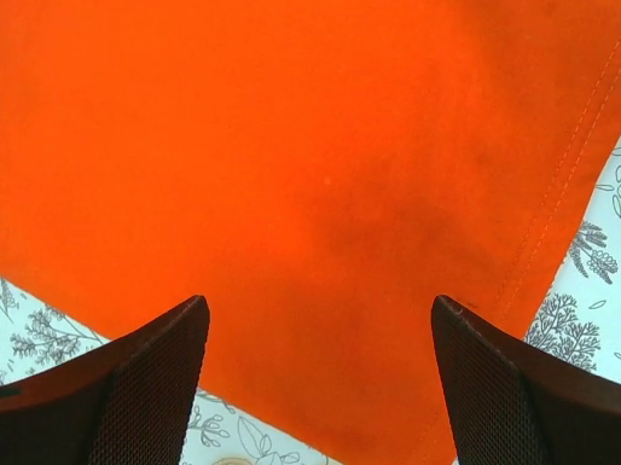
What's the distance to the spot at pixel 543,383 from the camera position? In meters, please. 0.079
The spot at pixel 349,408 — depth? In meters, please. 0.241
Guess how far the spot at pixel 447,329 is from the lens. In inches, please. 5.1
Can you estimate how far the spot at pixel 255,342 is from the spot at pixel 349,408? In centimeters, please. 6.0
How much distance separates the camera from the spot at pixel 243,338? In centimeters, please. 25.1
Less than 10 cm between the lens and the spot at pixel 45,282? no
